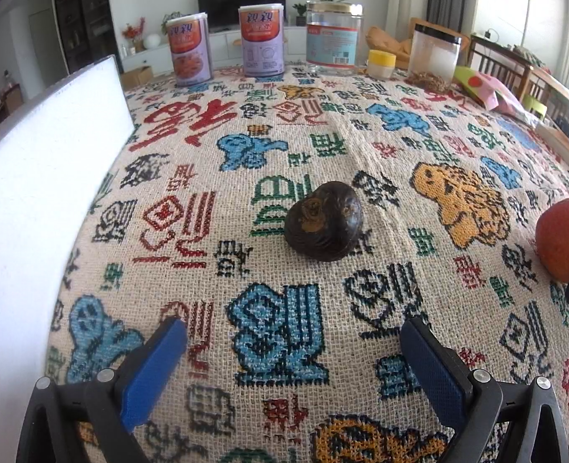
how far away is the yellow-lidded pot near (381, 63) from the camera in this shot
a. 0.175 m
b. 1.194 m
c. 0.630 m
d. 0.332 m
d
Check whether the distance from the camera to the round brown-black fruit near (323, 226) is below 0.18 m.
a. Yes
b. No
a
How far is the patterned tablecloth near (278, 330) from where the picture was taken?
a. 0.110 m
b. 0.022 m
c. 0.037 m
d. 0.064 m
a
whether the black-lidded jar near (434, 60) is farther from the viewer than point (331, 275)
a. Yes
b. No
a
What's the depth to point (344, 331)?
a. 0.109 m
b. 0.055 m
a
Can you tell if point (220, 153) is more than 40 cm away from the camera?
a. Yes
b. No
b
